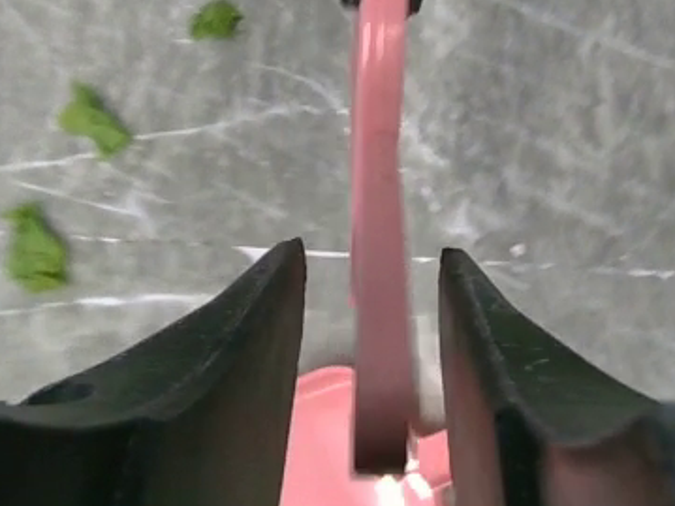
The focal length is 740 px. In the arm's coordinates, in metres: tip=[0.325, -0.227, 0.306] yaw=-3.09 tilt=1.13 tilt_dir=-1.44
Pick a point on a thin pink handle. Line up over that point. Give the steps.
Thin pink handle: pixel (386, 384)
Going straight down, the gripper lands at: (372, 265)
Gap right in the image ~ 0.011 m
Gap up in the image ~ -0.022 m
Image right, in the arm's axes = (cos(yaw), sin(yaw)) = (cos(-3.09), sin(-3.09)) = (-0.999, -0.052)
Image up, in the arm's axes = (-sin(yaw), cos(yaw)) = (0.052, -0.999)
Move = gap right * image right + gap up * image up = 0.011 * (-0.999, -0.052) + (-0.022) * (0.052, -0.999) = (-0.012, 0.021) m
Target = tip + move = (0.325, -0.227) + (-0.012, 0.021) = (0.313, -0.206) m
Length of the move = sqrt((-0.012)**2 + 0.021**2) = 0.024 m
Lined up already (within 0.02 m)? 0.024 >= 0.02, so no
